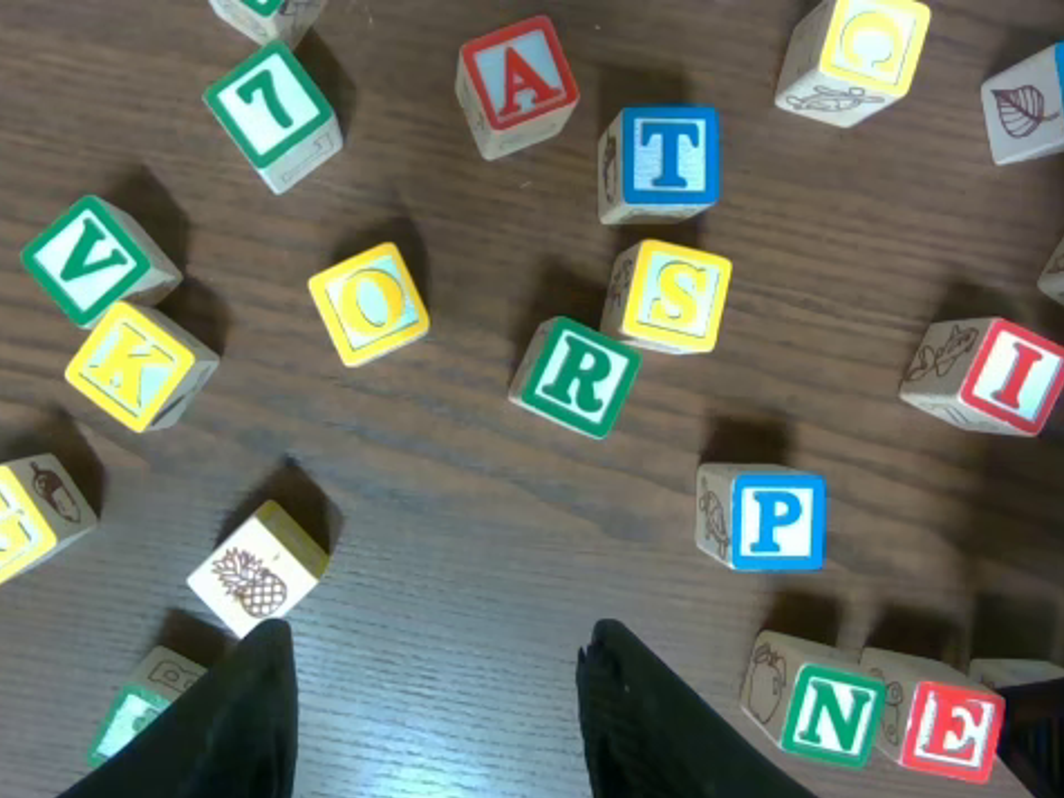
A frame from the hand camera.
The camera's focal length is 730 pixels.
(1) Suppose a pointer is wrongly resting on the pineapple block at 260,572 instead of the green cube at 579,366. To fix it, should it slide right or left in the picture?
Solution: Right
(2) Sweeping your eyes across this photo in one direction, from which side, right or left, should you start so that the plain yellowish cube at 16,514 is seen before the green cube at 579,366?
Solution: Left
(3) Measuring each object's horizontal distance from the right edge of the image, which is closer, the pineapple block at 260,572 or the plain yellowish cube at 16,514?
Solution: The pineapple block
